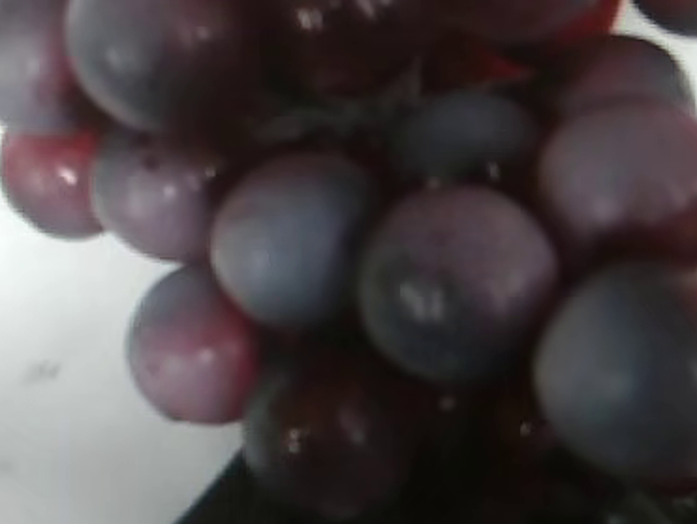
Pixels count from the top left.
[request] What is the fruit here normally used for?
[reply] It is normally eaten fresh or made into juice, wine or raisins.
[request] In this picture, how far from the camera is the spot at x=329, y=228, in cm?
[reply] 8.8
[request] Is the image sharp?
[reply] No, it's rather blurry.
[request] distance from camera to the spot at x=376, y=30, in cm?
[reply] 9.0
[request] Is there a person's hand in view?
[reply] No, none is visible.
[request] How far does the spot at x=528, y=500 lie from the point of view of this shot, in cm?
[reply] 9.6
